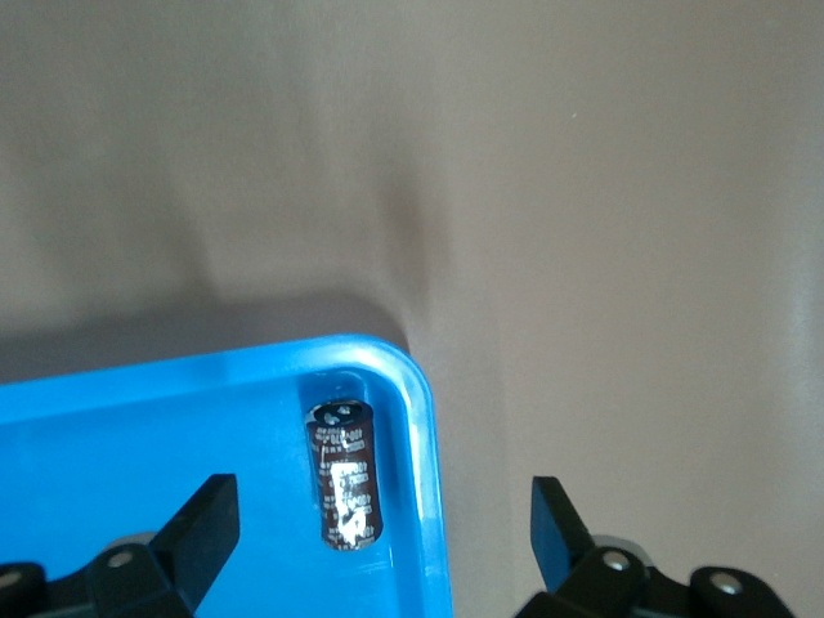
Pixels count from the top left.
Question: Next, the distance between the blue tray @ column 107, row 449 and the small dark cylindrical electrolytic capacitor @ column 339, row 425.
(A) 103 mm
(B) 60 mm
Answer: (A) 103 mm

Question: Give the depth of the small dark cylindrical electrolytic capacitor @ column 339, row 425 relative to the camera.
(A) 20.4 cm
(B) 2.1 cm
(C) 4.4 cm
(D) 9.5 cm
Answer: (A) 20.4 cm

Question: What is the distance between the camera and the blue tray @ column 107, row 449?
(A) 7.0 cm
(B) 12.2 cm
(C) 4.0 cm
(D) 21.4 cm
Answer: (D) 21.4 cm

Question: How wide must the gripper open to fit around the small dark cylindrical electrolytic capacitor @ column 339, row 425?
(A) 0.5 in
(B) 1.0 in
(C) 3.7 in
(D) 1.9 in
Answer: (B) 1.0 in

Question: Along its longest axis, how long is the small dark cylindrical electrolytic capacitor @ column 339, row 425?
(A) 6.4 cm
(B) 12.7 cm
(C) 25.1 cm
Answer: (A) 6.4 cm

